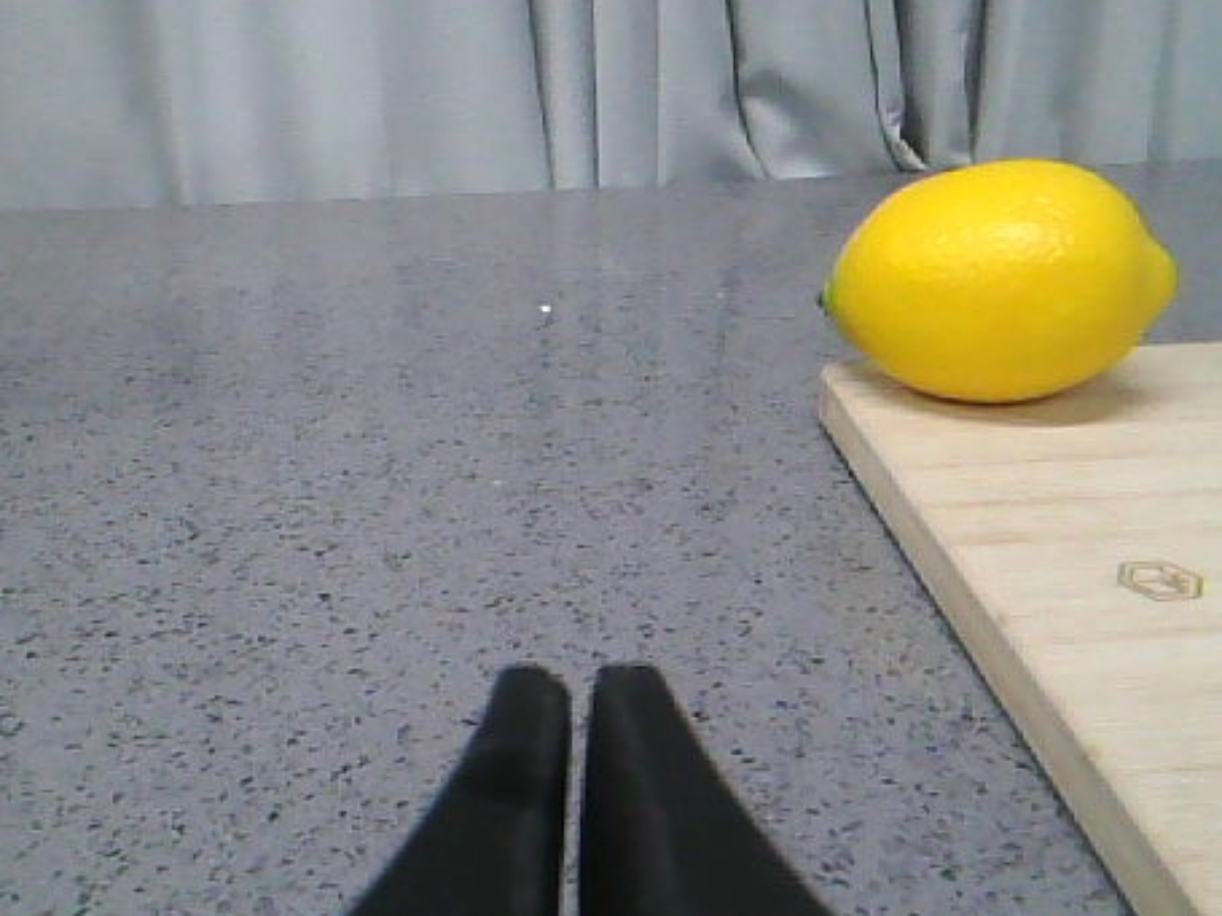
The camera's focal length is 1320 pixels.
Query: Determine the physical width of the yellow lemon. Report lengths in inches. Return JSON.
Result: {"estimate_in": 2.8}
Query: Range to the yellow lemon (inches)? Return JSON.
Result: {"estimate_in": 13.3}
